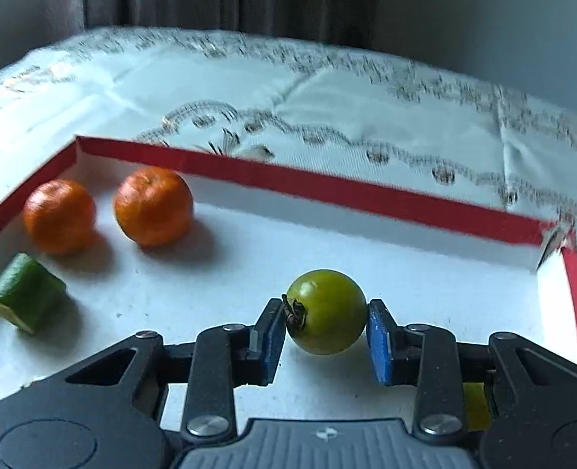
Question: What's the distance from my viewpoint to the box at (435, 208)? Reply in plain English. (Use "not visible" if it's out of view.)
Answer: Depth: 20.5 cm.

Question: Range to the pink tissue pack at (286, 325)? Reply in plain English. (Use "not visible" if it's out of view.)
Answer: not visible

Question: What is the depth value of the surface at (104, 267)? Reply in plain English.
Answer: The depth is 20.2 cm.

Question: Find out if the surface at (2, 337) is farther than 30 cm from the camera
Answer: Nope

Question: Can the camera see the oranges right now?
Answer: Yep

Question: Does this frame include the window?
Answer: Nope

